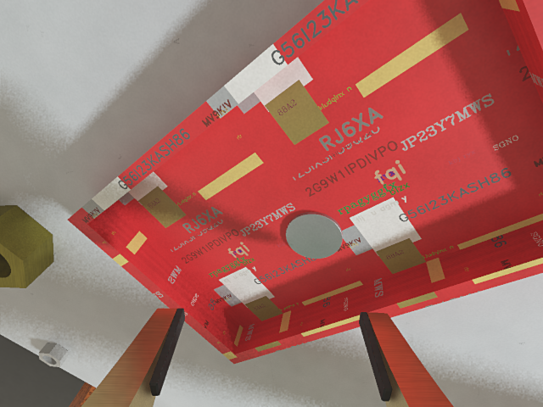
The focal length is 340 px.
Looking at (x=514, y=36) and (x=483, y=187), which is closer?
(x=514, y=36)

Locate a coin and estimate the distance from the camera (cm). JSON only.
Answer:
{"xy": [314, 235], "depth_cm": 14.0}

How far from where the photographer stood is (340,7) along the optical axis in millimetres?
82

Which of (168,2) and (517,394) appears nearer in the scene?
(168,2)

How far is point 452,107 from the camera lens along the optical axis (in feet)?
0.343

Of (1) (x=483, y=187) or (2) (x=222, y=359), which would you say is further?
(2) (x=222, y=359)

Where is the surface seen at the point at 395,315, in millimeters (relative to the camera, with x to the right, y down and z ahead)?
(50, 45, 136)

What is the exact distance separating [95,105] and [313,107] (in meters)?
0.085

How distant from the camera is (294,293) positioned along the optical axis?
164 mm

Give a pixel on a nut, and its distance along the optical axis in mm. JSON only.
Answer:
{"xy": [22, 248], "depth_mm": 165}

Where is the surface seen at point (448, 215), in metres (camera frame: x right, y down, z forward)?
(0.065, 0.005, 0.125)

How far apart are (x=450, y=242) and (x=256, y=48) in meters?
0.100

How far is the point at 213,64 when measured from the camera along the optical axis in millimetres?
115

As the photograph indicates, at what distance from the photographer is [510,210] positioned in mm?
119

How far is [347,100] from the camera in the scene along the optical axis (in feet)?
0.359

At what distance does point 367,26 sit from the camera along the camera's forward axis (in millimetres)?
97

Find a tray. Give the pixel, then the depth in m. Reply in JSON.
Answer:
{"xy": [355, 151], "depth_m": 0.118}

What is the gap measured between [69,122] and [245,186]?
0.077 m

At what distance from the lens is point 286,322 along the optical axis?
16.6 centimetres
